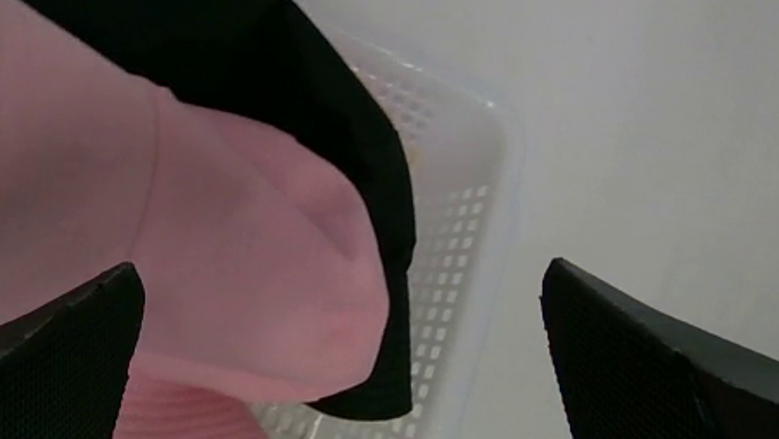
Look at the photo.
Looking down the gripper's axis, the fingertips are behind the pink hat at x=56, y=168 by 5.8 cm.
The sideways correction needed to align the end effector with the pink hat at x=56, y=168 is 8.5 cm left.
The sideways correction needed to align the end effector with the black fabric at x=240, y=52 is 3.7 cm left.
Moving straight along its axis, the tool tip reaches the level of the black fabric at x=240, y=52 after 13.2 cm.
